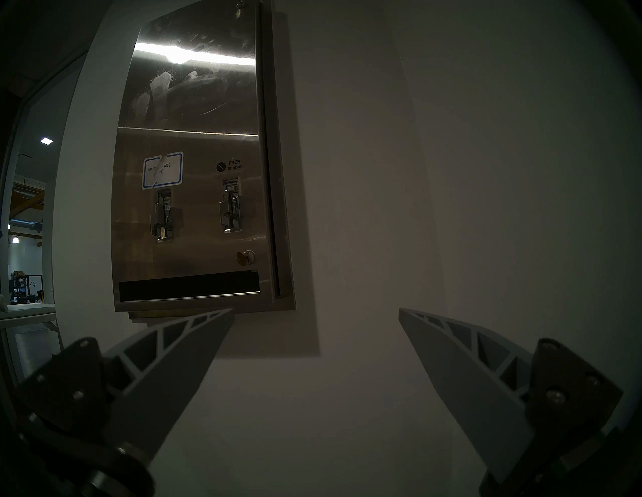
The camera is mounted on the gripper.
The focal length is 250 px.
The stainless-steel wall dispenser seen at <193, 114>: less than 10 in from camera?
Nope
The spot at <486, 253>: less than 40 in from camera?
Yep
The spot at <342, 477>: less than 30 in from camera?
Yep
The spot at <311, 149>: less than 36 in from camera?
Yep
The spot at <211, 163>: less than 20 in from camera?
Yep
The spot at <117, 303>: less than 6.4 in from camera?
Nope
